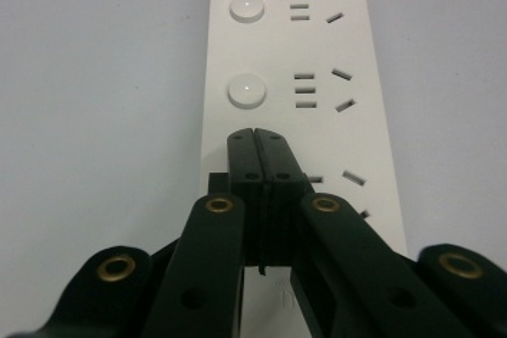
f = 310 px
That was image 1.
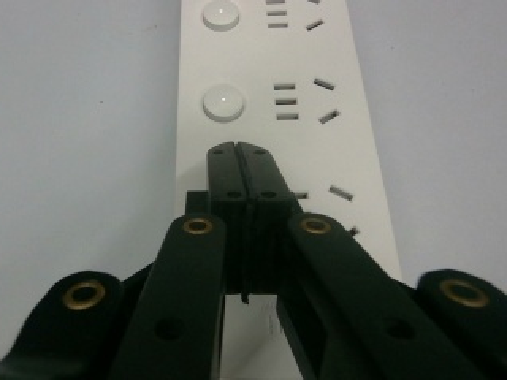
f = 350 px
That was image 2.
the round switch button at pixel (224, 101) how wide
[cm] 1.5cm.
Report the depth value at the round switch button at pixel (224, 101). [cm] 12.8cm.
